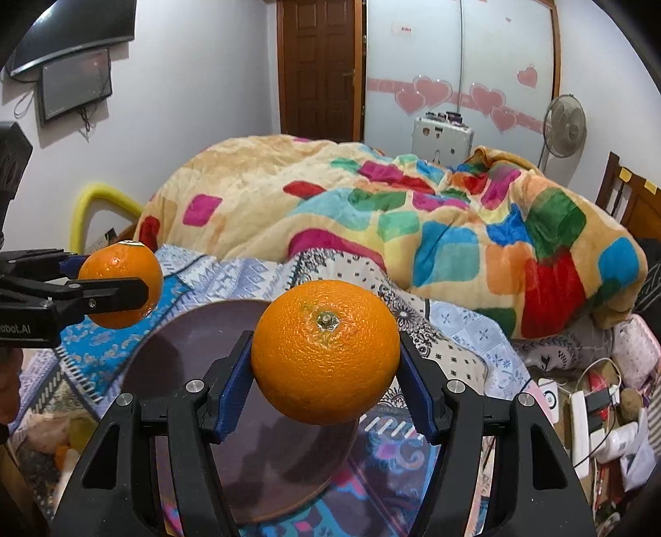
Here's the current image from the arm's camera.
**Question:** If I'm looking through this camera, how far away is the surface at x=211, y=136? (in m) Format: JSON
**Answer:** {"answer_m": 1.589}

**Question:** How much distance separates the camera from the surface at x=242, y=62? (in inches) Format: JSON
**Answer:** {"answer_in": 61.7}

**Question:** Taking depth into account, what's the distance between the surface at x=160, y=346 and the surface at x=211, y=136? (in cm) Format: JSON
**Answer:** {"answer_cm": 190.2}

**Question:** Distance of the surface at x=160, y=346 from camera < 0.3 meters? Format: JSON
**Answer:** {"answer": true}

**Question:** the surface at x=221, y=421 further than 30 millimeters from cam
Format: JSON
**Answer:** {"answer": true}

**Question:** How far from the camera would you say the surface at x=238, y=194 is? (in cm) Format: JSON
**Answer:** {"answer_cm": 52.2}

